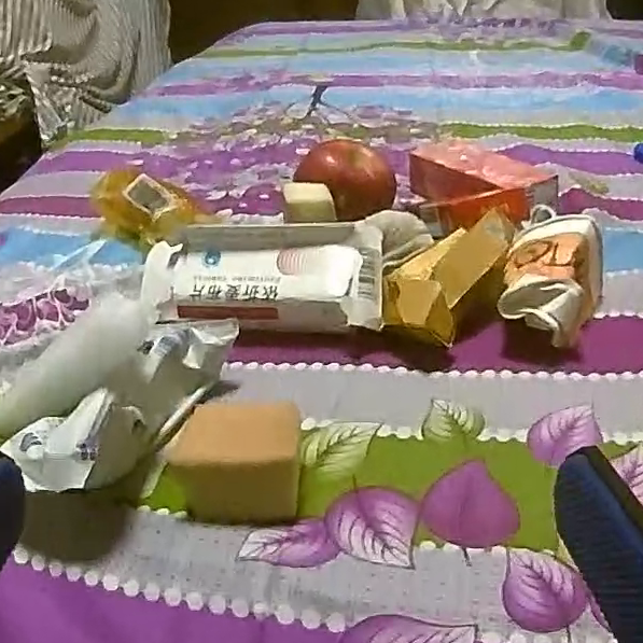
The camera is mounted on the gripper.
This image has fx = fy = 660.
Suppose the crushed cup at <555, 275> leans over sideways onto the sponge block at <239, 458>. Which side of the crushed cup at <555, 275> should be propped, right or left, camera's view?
Left.
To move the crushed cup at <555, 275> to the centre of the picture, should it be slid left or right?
Left.
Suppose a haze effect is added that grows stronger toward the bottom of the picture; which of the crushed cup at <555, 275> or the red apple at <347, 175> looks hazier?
The crushed cup.
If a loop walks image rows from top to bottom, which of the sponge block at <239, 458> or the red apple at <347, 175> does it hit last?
The sponge block.
